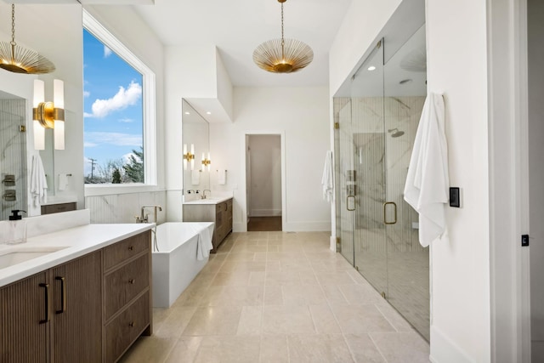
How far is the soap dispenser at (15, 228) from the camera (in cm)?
147.9
